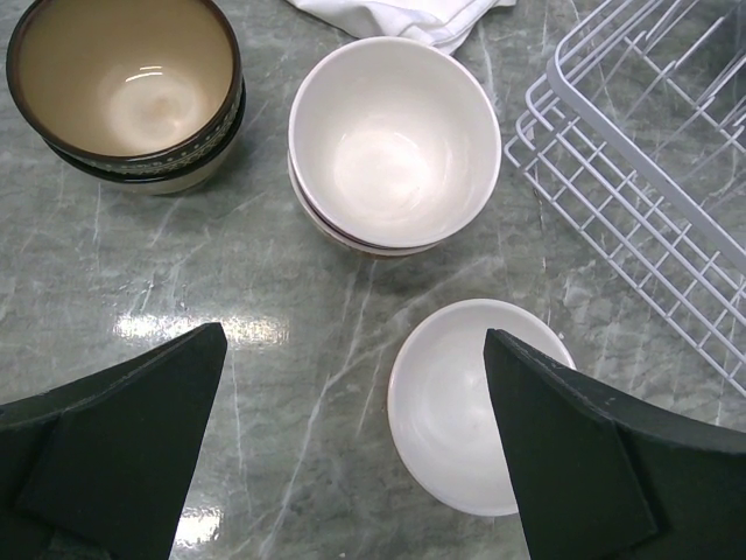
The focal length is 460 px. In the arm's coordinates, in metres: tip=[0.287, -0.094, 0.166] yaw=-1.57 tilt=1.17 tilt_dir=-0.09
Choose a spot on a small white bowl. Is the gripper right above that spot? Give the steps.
Small white bowl: at (389, 253)
Spot straight below the gripper: (312, 374)
Offset right in the picture ≈ 0.035 m
Offset up in the picture ≈ 0.063 m
Picture right, in the arm's axes = (cos(yaw), sin(yaw)) = (cos(-1.57), sin(-1.57)) = (0.001, -1.000)
Picture up, in the arm's axes = (-sin(yaw), cos(yaw)) = (1.000, 0.001)
Move = offset right * picture right + offset up * picture up = 0.035 * (0.001, -1.000) + 0.063 * (1.000, 0.001) = (0.063, -0.035) m
Target = tip + move = (0.287, -0.094) + (0.063, -0.035) = (0.350, -0.129) m
Distance to move = sqrt(0.063^2 + (-0.035)^2) = 0.072 m
Lined up (within 0.02 m)? 0.072 >= 0.02, so no
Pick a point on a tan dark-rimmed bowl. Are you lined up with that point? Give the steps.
Tan dark-rimmed bowl: at (128, 84)
Spot straight below the gripper: (312, 374)
Offset right in the picture ≈ -0.123 m
Offset up in the picture ≈ 0.165 m
Picture right, in the arm's axes = (cos(yaw), sin(yaw)) = (cos(-1.57), sin(-1.57)) = (0.001, -1.000)
Picture up, in the arm's axes = (-sin(yaw), cos(yaw)) = (1.000, 0.001)
Move = offset right * picture right + offset up * picture up = -0.123 * (0.001, -1.000) + 0.165 * (1.000, 0.001) = (0.165, 0.123) m
Target = tip + move = (0.287, -0.094) + (0.165, 0.123) = (0.452, 0.029) m
Distance to move = sqrt(0.165^2 + 0.123^2) = 0.206 m
Lined up (within 0.02 m)? 0.206 >= 0.02, so no
